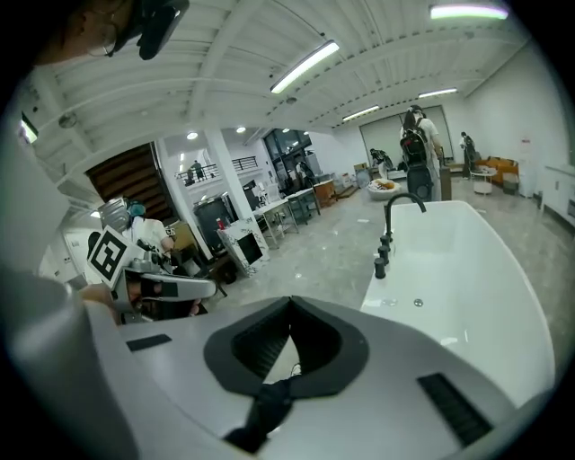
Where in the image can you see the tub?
(466, 269)

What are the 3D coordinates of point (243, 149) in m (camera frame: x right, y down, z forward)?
(-3.065, -5.306, 7.709)

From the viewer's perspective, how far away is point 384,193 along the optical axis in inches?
111.81

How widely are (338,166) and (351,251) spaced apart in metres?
5.397

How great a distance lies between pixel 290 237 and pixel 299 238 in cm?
25.5

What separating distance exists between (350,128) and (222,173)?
18.631 ft

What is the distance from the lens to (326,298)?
1.147m

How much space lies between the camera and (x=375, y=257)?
53.87 inches

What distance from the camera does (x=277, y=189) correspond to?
11.190 feet

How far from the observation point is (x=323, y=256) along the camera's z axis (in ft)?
5.891

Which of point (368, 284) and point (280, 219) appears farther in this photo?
point (280, 219)

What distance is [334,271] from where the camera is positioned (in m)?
1.443

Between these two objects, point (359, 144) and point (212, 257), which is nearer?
point (212, 257)

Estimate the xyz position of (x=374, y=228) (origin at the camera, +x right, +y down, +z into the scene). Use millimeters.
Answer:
(1316, -50, 1944)

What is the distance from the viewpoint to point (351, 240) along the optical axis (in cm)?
189.7

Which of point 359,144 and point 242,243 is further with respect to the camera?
point 359,144

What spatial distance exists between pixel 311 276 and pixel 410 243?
1.077 meters

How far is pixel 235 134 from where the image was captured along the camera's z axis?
21.289 ft
